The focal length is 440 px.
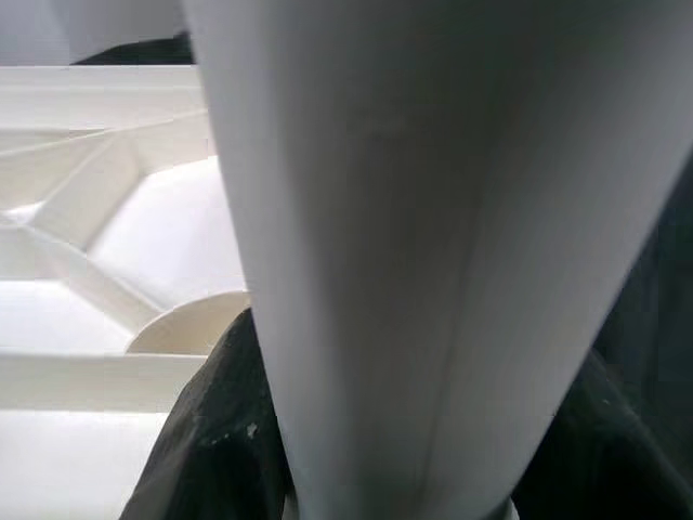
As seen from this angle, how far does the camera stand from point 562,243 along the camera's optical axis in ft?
0.16

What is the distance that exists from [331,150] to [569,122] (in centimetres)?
2.3

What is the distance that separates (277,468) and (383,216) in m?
0.04

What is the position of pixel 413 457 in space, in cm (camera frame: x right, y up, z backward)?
(0.8, -2.6, -5.5)

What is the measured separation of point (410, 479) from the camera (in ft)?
0.18

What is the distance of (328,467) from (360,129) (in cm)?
4.4

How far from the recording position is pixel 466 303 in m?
0.05

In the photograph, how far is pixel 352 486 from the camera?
0.06m

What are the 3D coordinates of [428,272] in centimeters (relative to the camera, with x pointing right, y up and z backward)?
(0.9, -0.2, -5.0)

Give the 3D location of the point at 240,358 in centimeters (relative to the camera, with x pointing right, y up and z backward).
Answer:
(-1.5, -1.5, -6.4)

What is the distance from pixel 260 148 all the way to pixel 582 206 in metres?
0.04

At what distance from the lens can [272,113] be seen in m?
0.05

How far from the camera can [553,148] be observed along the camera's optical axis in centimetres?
4.3

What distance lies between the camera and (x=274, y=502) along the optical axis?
0.200 ft

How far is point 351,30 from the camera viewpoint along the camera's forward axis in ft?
0.13

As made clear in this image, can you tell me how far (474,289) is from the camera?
5.1 cm

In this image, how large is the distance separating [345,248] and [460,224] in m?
0.01
